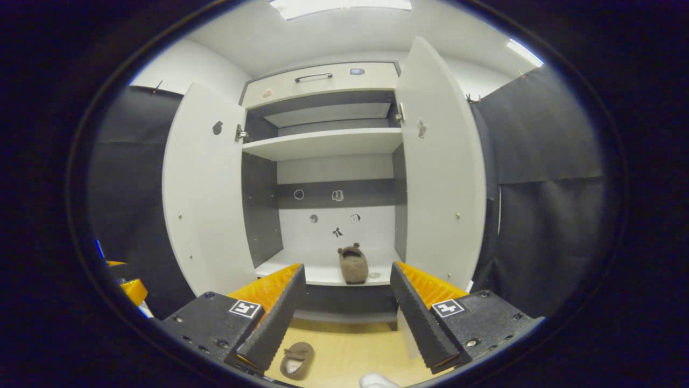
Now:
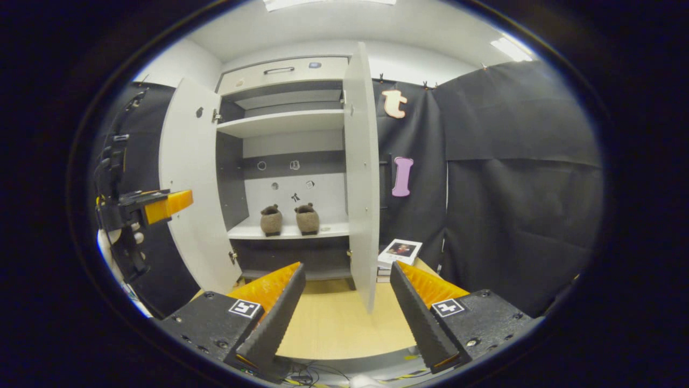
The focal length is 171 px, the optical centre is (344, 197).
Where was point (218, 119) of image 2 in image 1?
[244, 138]
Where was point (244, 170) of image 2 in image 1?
[278, 199]
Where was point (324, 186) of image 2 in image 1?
[372, 221]
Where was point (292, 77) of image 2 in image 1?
[330, 86]
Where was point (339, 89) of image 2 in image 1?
[389, 102]
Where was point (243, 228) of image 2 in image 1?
[274, 266]
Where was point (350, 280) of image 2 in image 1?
[392, 323]
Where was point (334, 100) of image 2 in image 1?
[383, 117]
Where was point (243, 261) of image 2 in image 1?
hidden
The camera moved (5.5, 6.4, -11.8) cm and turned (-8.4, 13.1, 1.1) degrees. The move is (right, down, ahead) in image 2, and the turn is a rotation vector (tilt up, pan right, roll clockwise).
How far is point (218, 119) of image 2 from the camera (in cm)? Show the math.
In image 1: (244, 138)
Lens distortion: too large to triangulate
Estimated depth ≈ 42.7 cm
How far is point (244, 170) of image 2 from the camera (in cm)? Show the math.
In image 1: (278, 199)
Lens distortion: too large to triangulate
Estimated depth ≈ 72.7 cm
